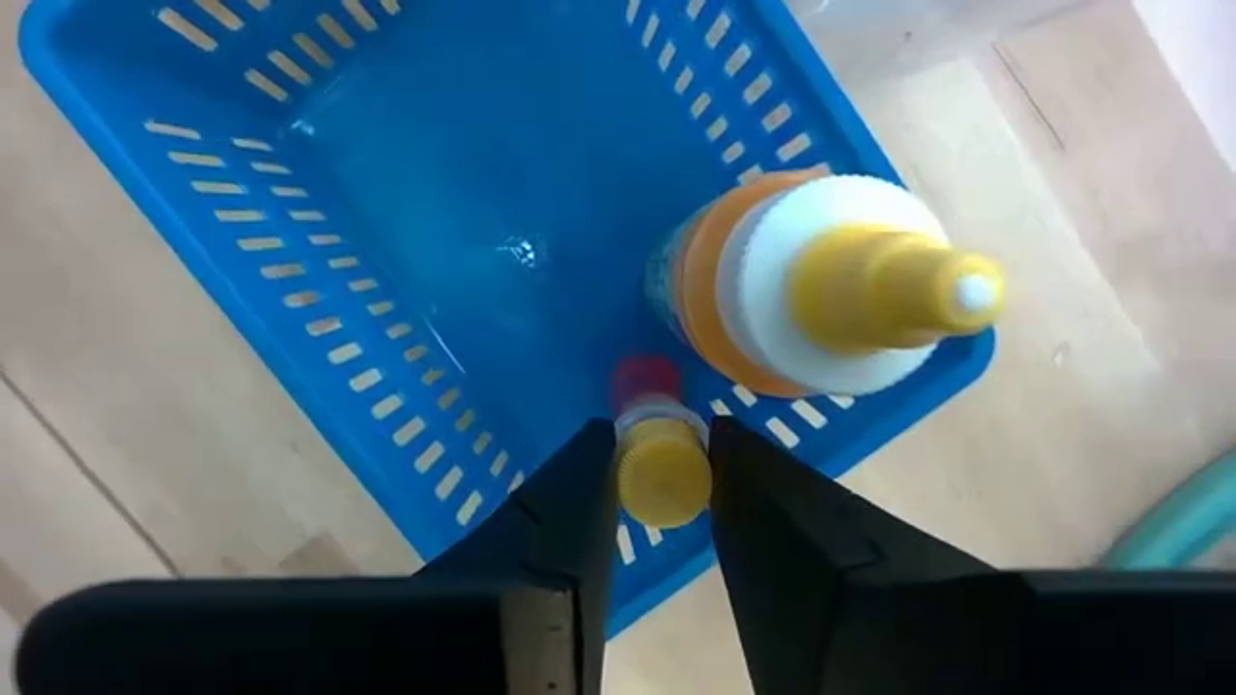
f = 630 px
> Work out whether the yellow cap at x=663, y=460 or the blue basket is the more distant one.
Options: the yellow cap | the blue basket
the blue basket
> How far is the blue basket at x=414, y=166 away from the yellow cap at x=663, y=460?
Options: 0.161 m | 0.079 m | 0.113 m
0.113 m
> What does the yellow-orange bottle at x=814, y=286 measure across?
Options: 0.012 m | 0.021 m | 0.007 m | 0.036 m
0.036 m
